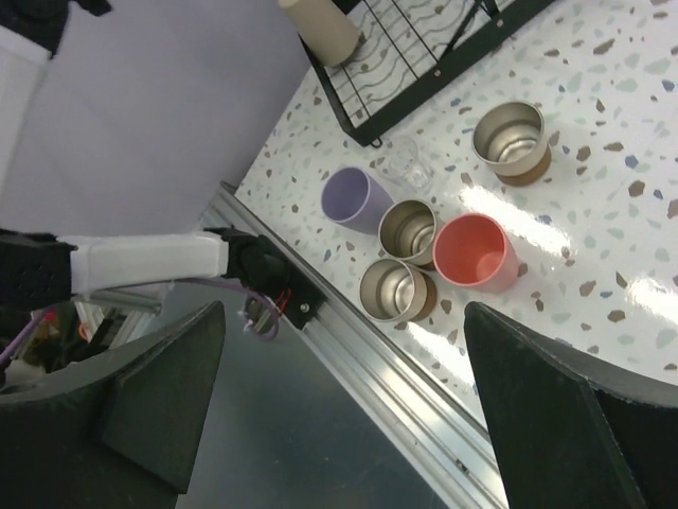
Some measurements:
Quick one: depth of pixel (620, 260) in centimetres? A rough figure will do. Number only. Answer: 44
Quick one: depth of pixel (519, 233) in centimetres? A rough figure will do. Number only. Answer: 51
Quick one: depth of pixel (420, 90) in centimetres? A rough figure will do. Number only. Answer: 58
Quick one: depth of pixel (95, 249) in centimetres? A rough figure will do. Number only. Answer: 44
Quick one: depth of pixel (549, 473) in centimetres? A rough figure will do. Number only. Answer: 9
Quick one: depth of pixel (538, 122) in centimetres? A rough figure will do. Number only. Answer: 46
